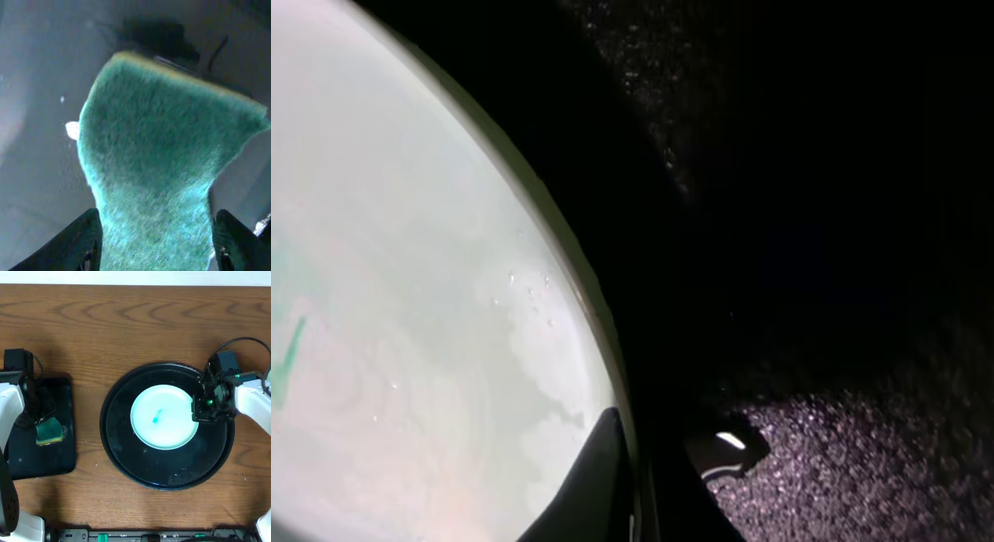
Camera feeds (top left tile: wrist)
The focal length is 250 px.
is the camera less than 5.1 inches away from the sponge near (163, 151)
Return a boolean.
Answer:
true
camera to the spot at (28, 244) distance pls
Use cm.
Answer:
~14.4 centimeters
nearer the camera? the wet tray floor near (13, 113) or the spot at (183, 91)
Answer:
the spot at (183, 91)
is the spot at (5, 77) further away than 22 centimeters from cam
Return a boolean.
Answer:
false
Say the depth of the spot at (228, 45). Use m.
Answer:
~0.102 meters
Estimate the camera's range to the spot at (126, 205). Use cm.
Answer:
~10.4 centimeters
